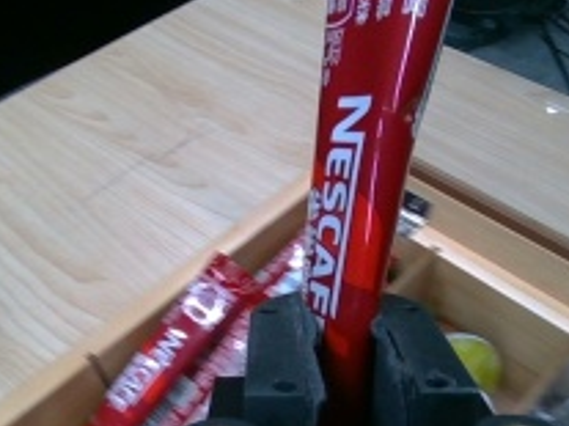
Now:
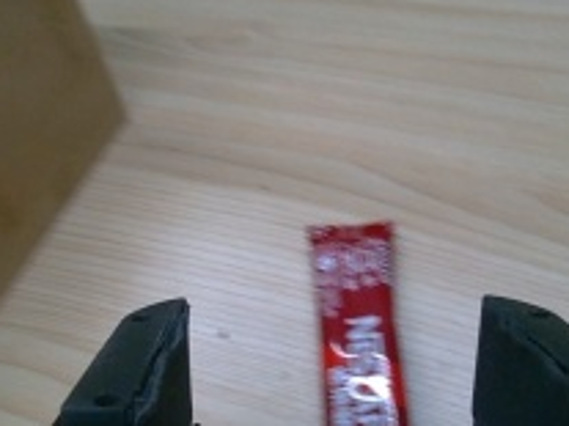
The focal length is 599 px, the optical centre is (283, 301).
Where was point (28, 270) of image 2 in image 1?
out of view
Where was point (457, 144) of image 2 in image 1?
out of view
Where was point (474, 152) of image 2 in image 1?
out of view
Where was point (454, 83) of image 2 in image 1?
out of view
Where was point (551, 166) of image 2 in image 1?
out of view
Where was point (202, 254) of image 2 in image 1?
out of view
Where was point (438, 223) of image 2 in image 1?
out of view
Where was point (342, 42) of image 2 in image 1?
out of view
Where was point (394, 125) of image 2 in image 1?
out of view
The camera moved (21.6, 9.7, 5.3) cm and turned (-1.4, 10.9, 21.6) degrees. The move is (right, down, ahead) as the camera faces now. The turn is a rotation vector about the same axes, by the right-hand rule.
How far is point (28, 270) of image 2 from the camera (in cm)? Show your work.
Same point in image 1: out of view, so can't triangulate
Estimated depth ≈ 20.4 cm
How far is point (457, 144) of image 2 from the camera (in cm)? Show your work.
Same point in image 1: out of view, so can't triangulate
Estimated depth ≈ 21.2 cm
